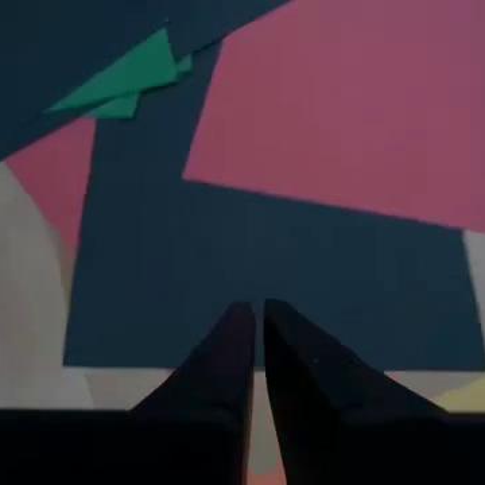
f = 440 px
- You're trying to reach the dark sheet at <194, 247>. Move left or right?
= left
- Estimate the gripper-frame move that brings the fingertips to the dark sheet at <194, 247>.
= left: 21 millimetres, down: 38 millimetres, forward: 148 millimetres
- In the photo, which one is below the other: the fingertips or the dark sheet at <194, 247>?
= the fingertips
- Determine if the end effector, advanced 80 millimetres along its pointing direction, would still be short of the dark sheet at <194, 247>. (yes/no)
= yes
